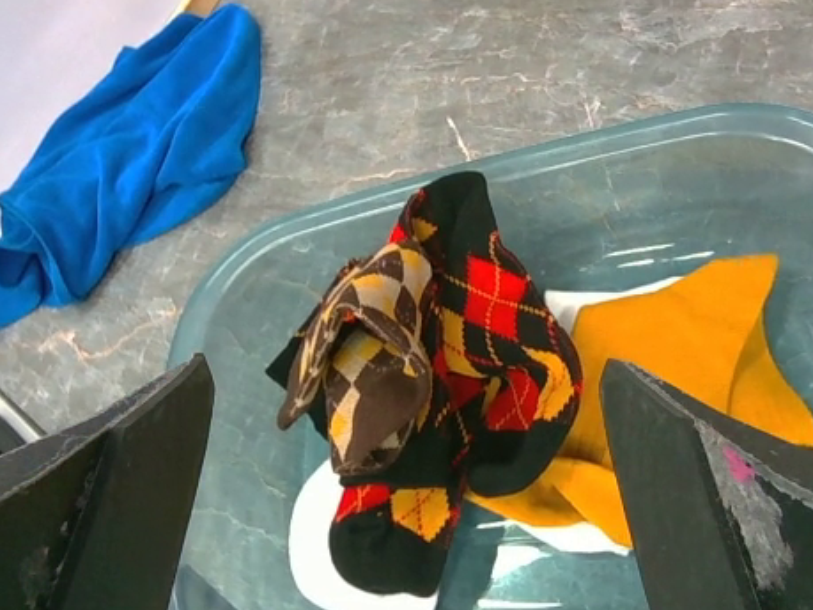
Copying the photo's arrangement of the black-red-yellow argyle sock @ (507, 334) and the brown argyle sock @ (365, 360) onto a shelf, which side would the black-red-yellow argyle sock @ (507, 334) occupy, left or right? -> right
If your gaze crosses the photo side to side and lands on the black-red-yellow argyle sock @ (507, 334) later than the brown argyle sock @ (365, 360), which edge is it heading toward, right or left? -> right
